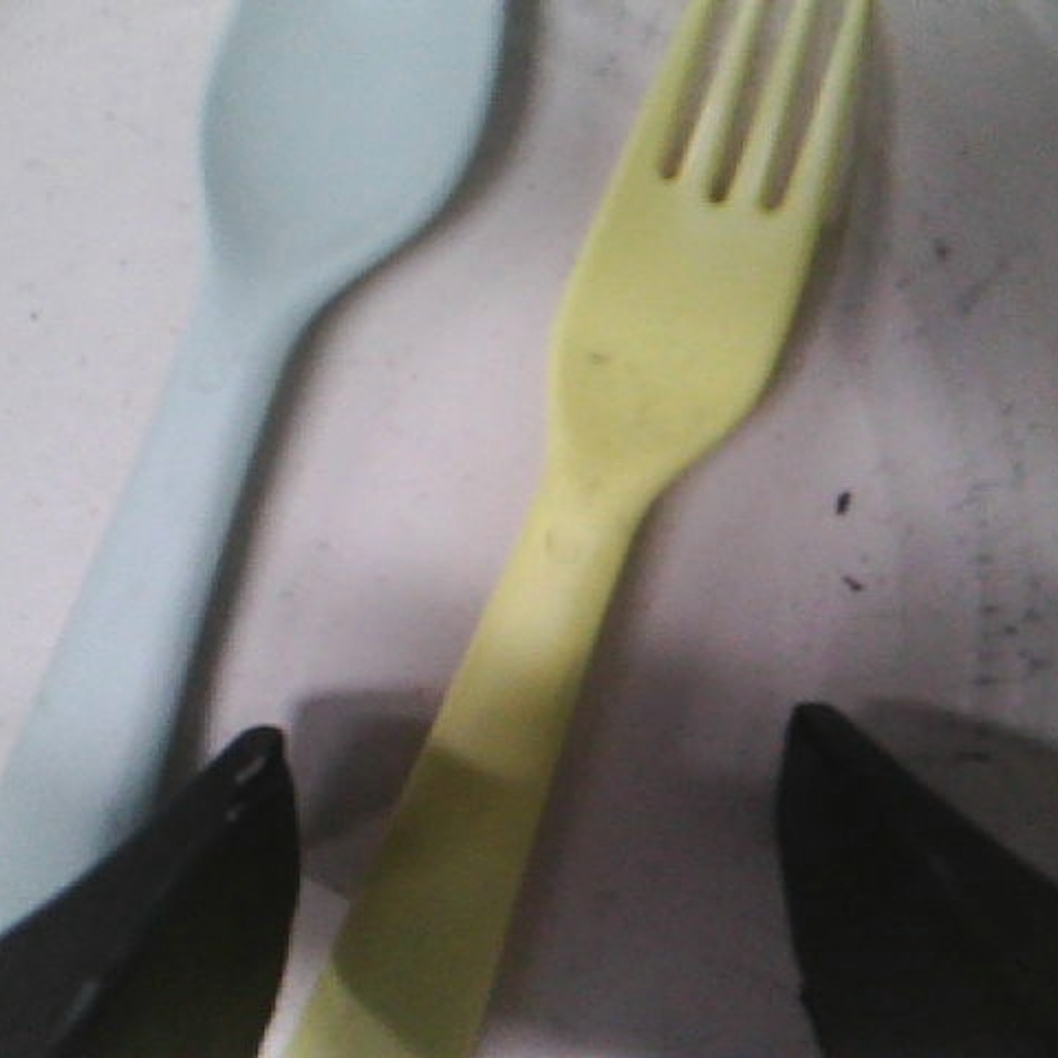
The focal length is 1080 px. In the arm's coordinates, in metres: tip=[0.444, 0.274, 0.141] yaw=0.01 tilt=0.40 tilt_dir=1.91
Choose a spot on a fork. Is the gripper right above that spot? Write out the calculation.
Fork: pixel (699, 252)
Spot straight below the gripper: (562, 798)
Gap right in the picture: about 0.016 m
Gap up in the picture: about 0.059 m
Picture right, in the arm's axes = (cos(yaw), sin(yaw)) = (cos(0.01), sin(0.01)) = (1.000, 0.010)
Picture up, in the arm's axes = (-sin(yaw), cos(yaw)) = (-0.010, 1.000)
Move = gap right * picture right + gap up * picture up = 0.016 * (1.000, 0.010) + 0.059 * (-0.010, 1.000) = (0.015, 0.059) m
New position = tip + move = (0.444, 0.274) + (0.015, 0.059) = (0.459, 0.333) m
Distance to move = sqrt(0.015^2 + 0.059^2) = 0.061 m
Lined up (within 0.02 m)? 0.061 >= 0.02, so no
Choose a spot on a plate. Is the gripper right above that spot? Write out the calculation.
Plate: pixel (964, 534)
Spot straight below the gripper: (562, 798)
Gap right in the picture: about 0.044 m
Gap up in the picture: about 0.028 m
Picture right, in the arm's axes = (cos(yaw), sin(yaw)) = (cos(0.01), sin(0.01)) = (1.000, 0.010)
Picture up, in the arm's axes = (-sin(yaw), cos(yaw)) = (-0.010, 1.000)
Move = gap right * picture right + gap up * picture up = 0.044 * (1.000, 0.010) + 0.028 * (-0.010, 1.000) = (0.044, 0.028) m
New position = tip + move = (0.444, 0.274) + (0.044, 0.028) = (0.488, 0.302) m
Distance to move = sqrt(0.044^2 + 0.028^2) = 0.052 m
Lined up (within 0.02 m)? 0.052 >= 0.02, so no
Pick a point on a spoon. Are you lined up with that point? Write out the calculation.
Spoon: pixel (347, 104)
Spot straight below the gripper: (562, 798)
Gap right in the picture: about -0.021 m
Gap up in the picture: about 0.075 m
Picture right, in the arm's axes = (cos(yaw), sin(yaw)) = (cos(0.01), sin(0.01)) = (1.000, 0.010)
Picture up, in the arm's axes = (-sin(yaw), cos(yaw)) = (-0.010, 1.000)
Move = gap right * picture right + gap up * picture up = -0.021 * (1.000, 0.010) + 0.075 * (-0.010, 1.000) = (-0.022, 0.075) m
New position = tip + move = (0.444, 0.274) + (-0.022, 0.075) = (0.422, 0.349) m
Distance to move = sqrt((-0.022)^2 + 0.075^2) = 0.078 m
Lined up (within 0.02 m)? 0.078 >= 0.02, so no
